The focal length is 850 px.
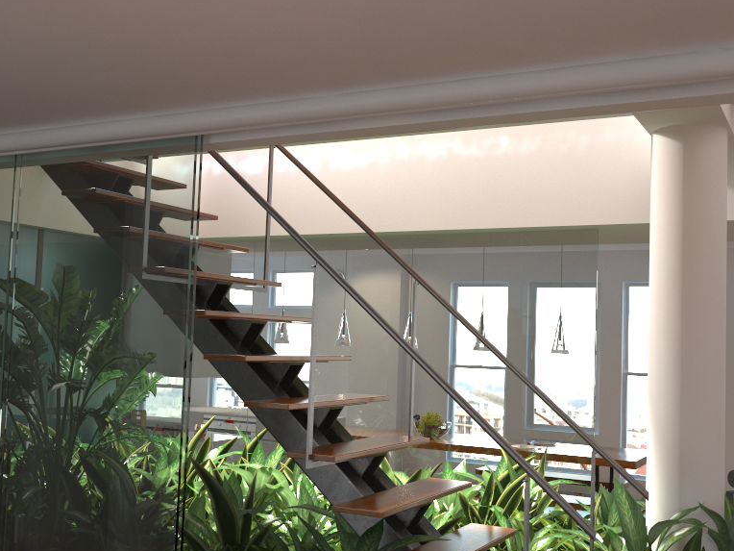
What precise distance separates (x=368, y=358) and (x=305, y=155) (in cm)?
139

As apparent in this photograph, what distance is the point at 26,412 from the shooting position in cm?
333

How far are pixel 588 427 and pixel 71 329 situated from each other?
2837 mm

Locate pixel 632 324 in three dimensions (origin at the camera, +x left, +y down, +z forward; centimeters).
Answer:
(-292, 54, 923)

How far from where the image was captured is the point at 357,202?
5.41 metres

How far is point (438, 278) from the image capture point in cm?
525

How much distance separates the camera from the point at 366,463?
10.6ft

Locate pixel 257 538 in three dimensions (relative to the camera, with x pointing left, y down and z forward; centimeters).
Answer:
(44, 107, 348)

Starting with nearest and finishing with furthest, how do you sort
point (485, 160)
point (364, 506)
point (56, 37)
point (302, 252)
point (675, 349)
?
point (56, 37) → point (364, 506) → point (675, 349) → point (485, 160) → point (302, 252)

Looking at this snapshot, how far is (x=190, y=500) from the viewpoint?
4.70m

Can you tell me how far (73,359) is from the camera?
324cm

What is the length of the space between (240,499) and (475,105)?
224 cm

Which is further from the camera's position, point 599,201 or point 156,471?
point 599,201

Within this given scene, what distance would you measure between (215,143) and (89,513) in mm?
1409

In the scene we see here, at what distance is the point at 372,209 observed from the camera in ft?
17.6

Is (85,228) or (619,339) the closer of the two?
(85,228)

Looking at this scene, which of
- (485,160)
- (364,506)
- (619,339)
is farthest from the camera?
(619,339)

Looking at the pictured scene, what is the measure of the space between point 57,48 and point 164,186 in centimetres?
79

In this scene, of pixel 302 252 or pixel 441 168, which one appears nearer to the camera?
pixel 441 168

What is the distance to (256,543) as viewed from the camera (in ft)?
11.4

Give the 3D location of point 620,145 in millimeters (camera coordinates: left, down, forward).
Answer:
(-1387, -711, 4615)

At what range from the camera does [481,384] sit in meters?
5.05

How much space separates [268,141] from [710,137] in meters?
1.94
